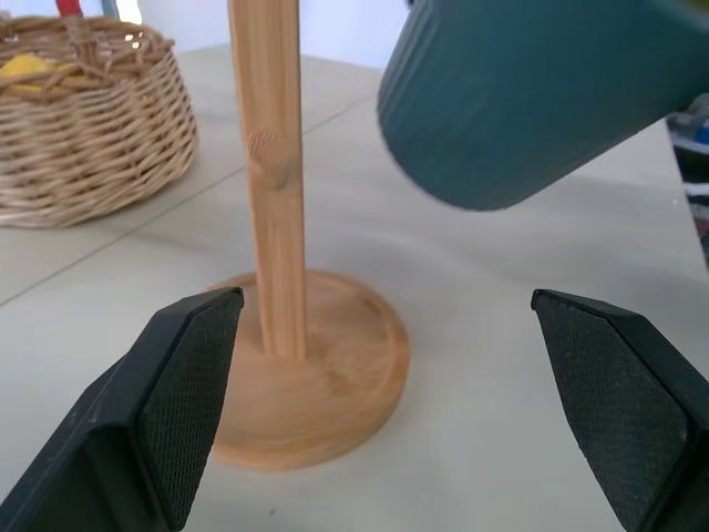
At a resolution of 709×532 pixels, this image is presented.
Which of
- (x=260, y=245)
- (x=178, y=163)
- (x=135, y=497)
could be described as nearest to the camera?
(x=135, y=497)

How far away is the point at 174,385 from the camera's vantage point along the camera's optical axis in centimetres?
6.5

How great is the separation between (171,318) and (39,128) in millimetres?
269

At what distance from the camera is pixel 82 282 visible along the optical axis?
10.76 inches

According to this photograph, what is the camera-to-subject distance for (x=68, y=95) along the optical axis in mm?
264

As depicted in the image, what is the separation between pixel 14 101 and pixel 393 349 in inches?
10.31

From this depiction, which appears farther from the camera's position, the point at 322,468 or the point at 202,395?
the point at 322,468

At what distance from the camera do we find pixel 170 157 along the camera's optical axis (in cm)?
35.0

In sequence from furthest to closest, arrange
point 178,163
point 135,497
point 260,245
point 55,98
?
point 178,163
point 55,98
point 260,245
point 135,497

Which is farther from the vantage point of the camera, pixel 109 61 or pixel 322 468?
pixel 109 61

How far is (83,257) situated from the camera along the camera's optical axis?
292mm

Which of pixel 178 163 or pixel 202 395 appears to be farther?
pixel 178 163

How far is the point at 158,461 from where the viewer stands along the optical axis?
6.1 centimetres

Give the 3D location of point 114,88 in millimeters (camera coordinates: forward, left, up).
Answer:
(287, 160, 121)

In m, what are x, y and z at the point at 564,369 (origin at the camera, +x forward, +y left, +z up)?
(0.088, -0.043, -0.021)

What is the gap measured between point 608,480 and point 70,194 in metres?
0.339

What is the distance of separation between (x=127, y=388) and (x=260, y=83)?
11.2cm

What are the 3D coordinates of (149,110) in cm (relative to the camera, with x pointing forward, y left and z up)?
(31.6, 15.0, 11.6)

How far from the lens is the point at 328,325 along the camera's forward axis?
0.240 metres

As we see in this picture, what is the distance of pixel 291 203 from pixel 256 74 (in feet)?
0.161

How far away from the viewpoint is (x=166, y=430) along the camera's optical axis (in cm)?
6.3

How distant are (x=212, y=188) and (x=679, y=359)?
36.4 cm

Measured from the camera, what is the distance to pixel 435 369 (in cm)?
22.9
